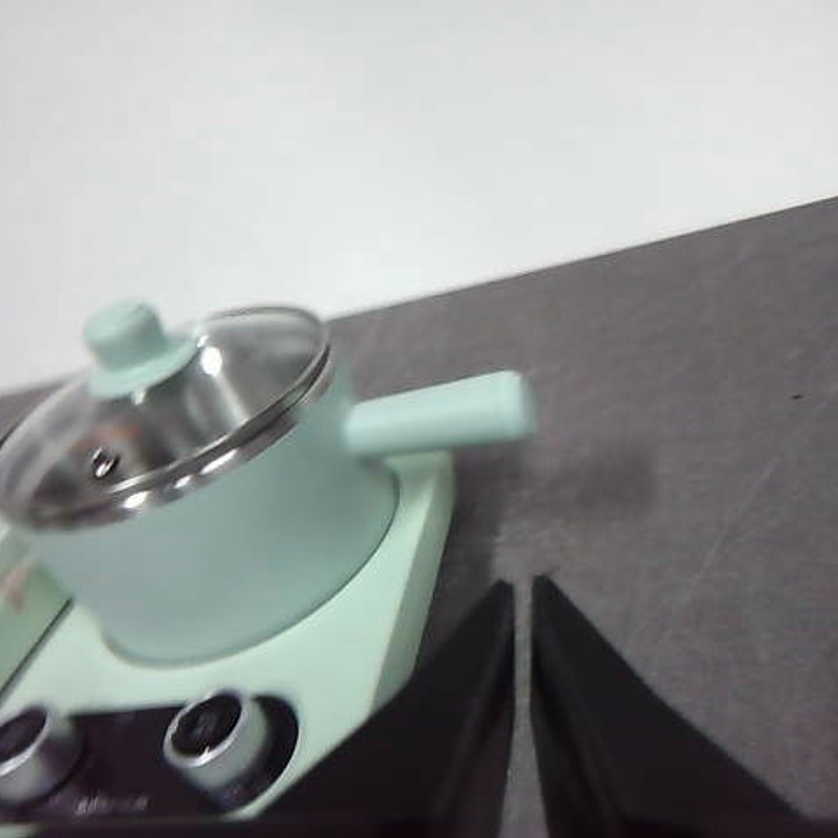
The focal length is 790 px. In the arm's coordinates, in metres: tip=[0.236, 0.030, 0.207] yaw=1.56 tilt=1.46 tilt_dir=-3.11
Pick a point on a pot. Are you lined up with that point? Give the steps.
Pot: at (157, 411)
Going straight down, the gripper lands: below the image
Gap right in the image ≈ -0.160 m
Gap up in the image ≈ 0.189 m
Image right, in the arm's axes = (cos(yaw), sin(yaw)) = (cos(1.56), sin(1.56)) = (0.011, 1.000)
Image up, in the arm's axes = (-sin(yaw), cos(yaw)) = (-1.000, 0.011)
Move = gap right · image right + gap up · image up = -0.160 · (0.011, 1.000) + 0.189 · (-1.000, 0.011) = (-0.191, -0.158) m
Target = tip + move = (0.236, 0.030) + (-0.191, -0.158) = (0.045, -0.128) m
Distance to move = √((-0.191)² + (-0.158)²) = 0.248 m
Lined up (within 0.02 m)? 0.248 ≥ 0.02, so no
